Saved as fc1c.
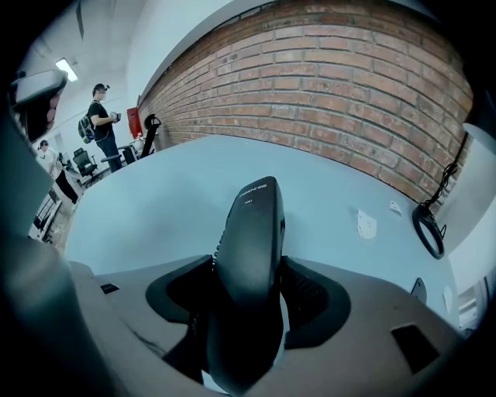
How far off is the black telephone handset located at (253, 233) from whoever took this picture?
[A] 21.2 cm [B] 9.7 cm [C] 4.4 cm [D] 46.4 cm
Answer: [B]
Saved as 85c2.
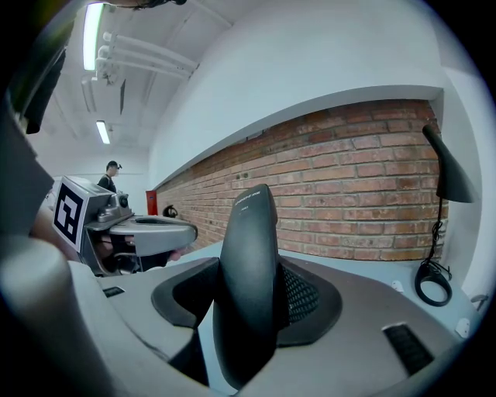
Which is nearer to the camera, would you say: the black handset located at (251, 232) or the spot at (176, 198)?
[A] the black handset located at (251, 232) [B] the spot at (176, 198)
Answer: [A]
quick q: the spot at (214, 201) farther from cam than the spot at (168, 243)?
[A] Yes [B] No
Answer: [A]
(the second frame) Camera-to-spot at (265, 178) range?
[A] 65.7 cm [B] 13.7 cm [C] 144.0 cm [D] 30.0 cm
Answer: [A]
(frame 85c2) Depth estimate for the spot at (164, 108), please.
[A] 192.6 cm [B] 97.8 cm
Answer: [A]
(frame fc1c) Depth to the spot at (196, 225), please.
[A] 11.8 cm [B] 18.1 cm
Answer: [B]
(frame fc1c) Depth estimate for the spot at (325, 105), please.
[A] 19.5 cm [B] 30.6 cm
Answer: [B]
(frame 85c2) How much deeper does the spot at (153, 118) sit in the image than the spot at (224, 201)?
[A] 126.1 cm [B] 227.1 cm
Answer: [A]
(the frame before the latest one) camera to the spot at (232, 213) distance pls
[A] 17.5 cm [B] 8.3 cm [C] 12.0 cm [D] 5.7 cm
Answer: [C]
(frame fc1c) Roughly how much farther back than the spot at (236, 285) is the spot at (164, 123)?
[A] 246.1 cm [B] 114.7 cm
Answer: [B]
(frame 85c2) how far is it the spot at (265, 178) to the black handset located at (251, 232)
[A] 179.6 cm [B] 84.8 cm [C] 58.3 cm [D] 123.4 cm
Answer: [C]
